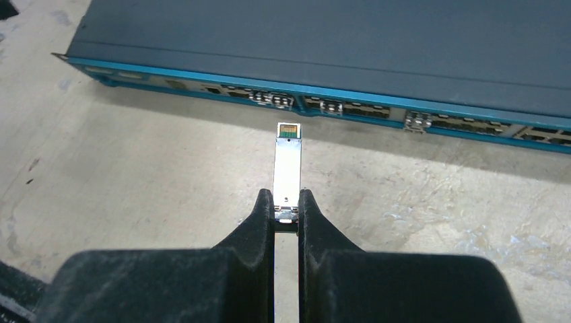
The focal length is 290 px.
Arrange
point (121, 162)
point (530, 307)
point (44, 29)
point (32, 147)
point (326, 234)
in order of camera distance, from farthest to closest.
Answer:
point (44, 29) > point (32, 147) > point (121, 162) > point (530, 307) > point (326, 234)

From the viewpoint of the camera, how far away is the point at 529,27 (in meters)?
0.16

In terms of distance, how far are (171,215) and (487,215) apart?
22.8cm

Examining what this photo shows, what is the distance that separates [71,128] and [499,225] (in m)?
0.37

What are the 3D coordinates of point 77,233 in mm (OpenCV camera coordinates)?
(-188, 60, 255)

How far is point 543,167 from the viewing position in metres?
0.18

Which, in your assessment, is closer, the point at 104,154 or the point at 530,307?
the point at 530,307

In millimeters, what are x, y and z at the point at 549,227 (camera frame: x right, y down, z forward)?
(155, 37, 173)

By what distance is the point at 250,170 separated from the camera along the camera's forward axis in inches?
9.04

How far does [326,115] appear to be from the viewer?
22.2cm

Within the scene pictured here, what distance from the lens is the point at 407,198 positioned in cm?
19.7

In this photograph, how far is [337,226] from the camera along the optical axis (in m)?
0.20

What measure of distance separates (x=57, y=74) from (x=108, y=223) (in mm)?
187

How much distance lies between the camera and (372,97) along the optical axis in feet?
0.58

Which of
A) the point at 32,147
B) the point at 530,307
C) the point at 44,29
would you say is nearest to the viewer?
the point at 530,307

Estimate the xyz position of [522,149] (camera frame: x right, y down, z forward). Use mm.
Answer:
(150, -10, 187)

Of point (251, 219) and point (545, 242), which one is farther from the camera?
point (545, 242)

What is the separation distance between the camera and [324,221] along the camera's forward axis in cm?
10.2

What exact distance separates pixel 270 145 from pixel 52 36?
307 mm

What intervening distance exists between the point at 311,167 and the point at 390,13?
11.5cm

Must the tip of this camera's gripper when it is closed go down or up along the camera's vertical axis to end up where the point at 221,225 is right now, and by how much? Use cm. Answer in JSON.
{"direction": "down", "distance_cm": 2.0}

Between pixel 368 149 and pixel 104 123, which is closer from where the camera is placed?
pixel 368 149

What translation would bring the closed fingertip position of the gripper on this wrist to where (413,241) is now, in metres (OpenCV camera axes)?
(0.081, 0.024, 0.041)

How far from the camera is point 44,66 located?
1.051ft

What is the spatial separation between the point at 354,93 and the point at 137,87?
0.683 ft

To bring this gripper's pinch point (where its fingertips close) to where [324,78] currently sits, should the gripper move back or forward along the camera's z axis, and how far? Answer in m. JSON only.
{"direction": "forward", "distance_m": 0.039}

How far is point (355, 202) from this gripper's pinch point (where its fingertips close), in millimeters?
73
